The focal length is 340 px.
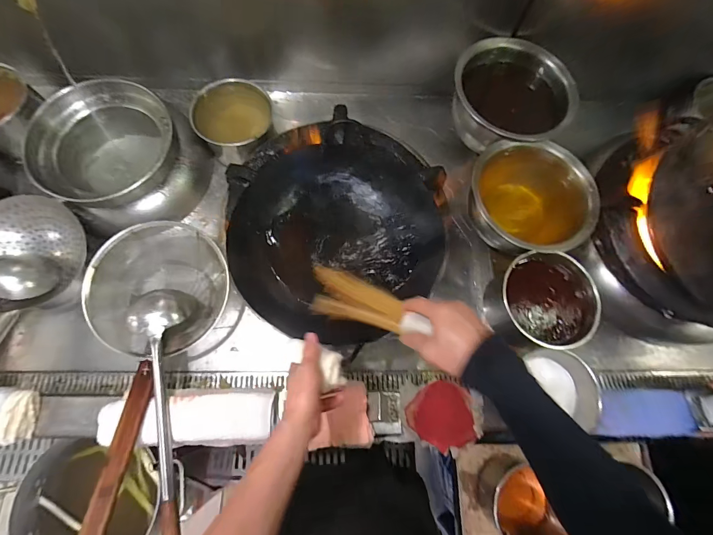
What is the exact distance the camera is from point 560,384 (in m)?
0.703

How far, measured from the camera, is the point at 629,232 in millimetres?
777

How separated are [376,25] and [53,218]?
102.4 cm

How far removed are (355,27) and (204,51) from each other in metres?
0.460

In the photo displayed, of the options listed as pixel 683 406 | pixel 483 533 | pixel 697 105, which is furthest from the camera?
pixel 697 105

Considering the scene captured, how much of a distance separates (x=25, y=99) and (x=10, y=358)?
61.2 cm

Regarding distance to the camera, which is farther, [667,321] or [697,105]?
[697,105]

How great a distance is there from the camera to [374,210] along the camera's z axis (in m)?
0.795

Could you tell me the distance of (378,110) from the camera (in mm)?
1013

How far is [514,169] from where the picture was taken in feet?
2.422

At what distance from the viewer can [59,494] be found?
0.792m

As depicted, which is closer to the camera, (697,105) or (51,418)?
(51,418)

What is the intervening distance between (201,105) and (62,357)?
0.659m

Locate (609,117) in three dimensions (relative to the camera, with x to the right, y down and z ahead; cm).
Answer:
(90.8, -53.8, 121.0)

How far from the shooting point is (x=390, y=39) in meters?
1.057

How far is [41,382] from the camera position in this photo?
2.398ft

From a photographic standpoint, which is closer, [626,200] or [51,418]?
[51,418]

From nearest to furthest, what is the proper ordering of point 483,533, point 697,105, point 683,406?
point 483,533
point 683,406
point 697,105

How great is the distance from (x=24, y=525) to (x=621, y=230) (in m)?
1.490

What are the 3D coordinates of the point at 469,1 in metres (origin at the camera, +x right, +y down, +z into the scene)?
(0.319, -0.752, 0.954)

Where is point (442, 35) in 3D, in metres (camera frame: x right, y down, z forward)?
(0.260, -0.704, 1.024)

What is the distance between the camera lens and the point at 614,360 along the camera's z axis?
81.1cm

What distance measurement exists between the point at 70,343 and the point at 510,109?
46.38 inches
